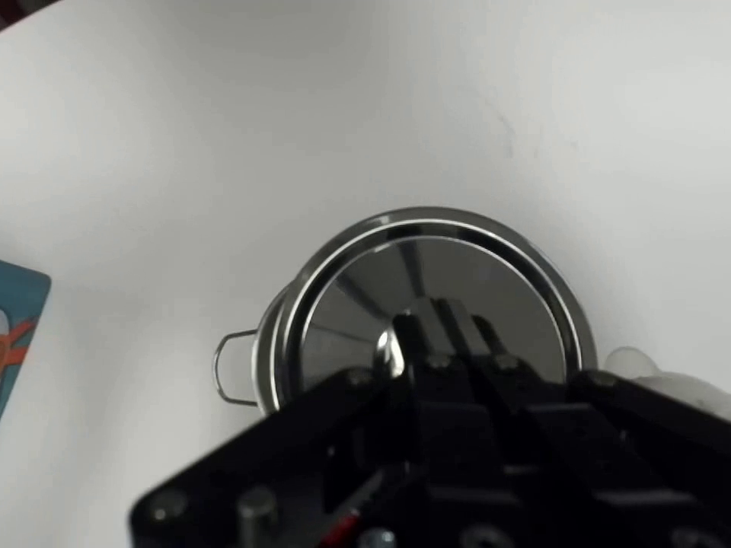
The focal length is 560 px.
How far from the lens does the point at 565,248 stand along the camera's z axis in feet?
1.104

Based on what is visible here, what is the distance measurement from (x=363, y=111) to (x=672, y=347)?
0.744 feet

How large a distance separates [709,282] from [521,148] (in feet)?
0.434

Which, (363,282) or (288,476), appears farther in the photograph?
(363,282)

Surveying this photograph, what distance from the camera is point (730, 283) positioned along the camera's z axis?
336 millimetres

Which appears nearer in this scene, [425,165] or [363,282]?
[363,282]

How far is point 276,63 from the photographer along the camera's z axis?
1.156 ft

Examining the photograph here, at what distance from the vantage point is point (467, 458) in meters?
0.092

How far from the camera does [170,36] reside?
0.354 meters

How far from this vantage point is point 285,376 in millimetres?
186

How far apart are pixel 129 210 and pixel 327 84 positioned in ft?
0.476

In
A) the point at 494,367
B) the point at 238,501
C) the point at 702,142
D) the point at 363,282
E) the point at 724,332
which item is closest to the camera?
the point at 238,501

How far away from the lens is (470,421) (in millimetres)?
102

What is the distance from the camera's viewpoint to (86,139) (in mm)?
339

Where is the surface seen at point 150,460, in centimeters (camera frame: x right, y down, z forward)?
(-12.1, 10.5, 30.7)

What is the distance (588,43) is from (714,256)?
15.1 centimetres

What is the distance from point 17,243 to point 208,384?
0.476 feet

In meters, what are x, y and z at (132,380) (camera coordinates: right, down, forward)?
(-0.134, 0.062, 0.314)

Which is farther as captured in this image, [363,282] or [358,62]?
[358,62]

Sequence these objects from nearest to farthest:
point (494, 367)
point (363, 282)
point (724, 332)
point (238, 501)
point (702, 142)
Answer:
point (238, 501) < point (494, 367) < point (363, 282) < point (724, 332) < point (702, 142)

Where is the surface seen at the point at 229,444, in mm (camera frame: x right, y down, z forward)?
(-24, 30, 99)

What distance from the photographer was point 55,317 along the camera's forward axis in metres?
0.318

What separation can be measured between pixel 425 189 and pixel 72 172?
21.6 centimetres
